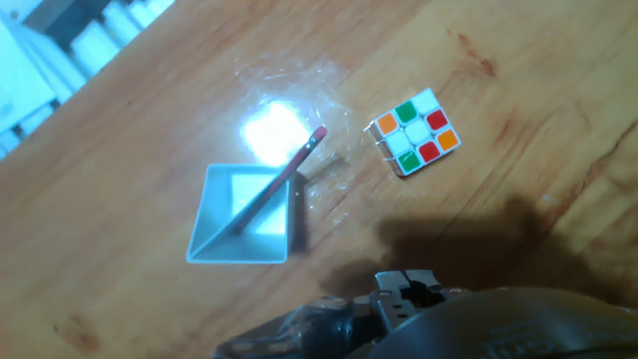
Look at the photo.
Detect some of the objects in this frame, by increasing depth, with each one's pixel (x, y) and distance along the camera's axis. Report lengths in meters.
rubik's cube: [417, 133]; 0.381 m
light blue square container: [267, 239]; 0.408 m
red pencil: [239, 223]; 0.415 m

